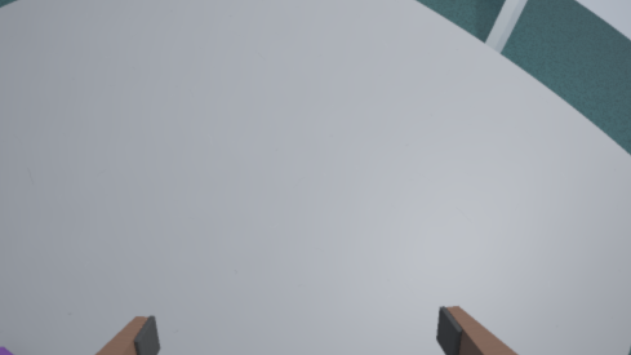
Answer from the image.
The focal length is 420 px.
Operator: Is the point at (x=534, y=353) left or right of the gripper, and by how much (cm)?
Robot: 13.5 right
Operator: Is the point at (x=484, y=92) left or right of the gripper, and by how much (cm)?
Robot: 16.7 right
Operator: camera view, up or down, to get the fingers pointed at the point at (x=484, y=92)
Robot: up
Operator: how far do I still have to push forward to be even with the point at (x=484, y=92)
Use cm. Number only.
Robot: 24.1
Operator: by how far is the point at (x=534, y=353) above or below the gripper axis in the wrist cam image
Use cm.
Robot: 7.1 down
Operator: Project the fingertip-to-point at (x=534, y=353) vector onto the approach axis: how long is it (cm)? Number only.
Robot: 7.7
